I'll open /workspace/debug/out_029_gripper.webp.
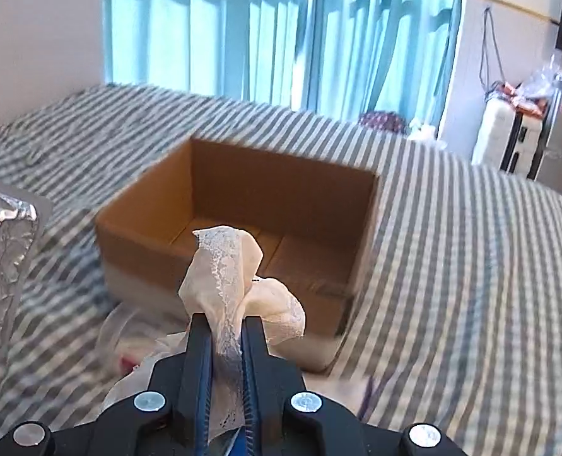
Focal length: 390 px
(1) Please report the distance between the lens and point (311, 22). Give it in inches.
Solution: About 84.9 in.
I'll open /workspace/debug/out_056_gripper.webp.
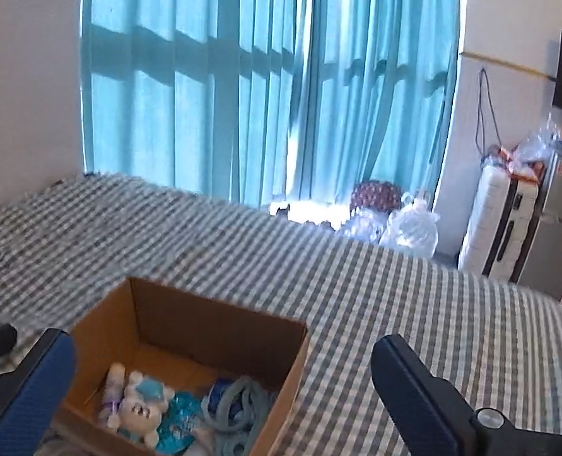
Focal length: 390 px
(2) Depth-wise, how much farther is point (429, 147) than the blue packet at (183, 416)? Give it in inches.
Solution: About 72.7 in.
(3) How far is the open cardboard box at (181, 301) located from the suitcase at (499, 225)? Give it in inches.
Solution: About 67.5 in.
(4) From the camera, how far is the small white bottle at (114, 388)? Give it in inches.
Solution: About 15.1 in.
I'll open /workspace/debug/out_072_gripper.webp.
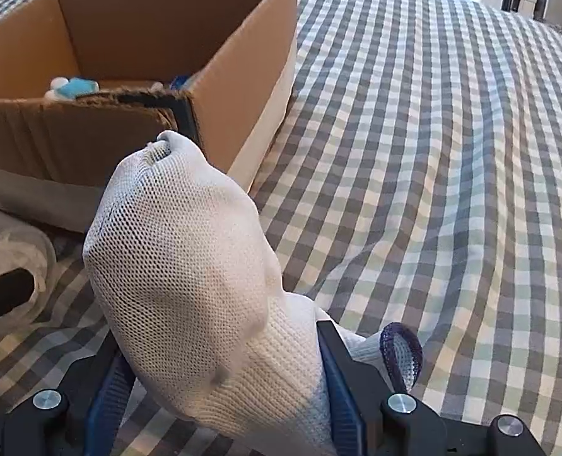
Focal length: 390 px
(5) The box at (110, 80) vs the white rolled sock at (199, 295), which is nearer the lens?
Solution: The white rolled sock.
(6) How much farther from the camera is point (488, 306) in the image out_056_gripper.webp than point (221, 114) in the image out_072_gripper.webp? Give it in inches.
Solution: 15.4 in.
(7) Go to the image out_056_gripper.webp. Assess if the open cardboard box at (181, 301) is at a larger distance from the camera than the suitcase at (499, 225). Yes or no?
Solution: No.
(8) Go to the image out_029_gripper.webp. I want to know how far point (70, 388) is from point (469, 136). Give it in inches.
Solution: About 91.9 in.
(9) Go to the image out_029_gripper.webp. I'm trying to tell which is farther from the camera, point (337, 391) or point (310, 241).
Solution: Point (310, 241).
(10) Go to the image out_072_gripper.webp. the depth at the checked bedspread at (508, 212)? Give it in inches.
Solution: About 8.2 in.
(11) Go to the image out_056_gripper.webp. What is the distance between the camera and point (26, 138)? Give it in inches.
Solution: About 29.0 in.
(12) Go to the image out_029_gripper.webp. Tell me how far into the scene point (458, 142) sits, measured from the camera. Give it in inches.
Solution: About 84.1 in.
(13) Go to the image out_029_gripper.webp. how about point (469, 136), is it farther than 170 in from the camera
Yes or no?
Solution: No.
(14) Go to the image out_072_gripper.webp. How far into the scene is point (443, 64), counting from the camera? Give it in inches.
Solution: About 13.2 in.
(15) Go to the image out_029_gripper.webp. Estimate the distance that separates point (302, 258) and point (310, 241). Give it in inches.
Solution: About 1.3 in.
